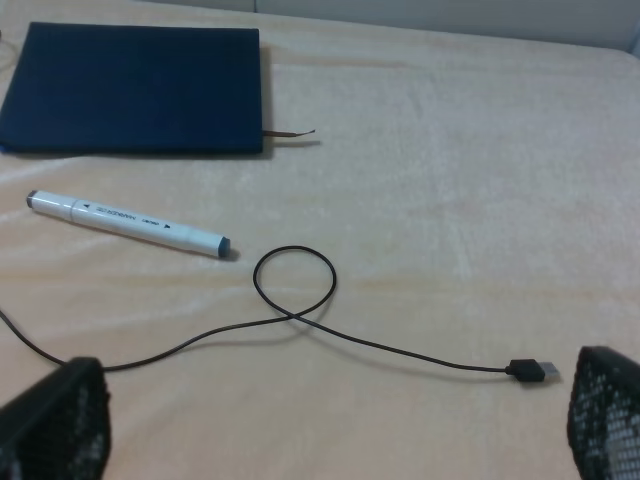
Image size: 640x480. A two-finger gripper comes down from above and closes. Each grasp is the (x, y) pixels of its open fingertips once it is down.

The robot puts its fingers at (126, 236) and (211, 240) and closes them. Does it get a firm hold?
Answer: No

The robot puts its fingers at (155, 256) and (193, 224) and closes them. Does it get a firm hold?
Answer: Yes

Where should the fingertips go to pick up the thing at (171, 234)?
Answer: [[115, 247], [138, 210]]

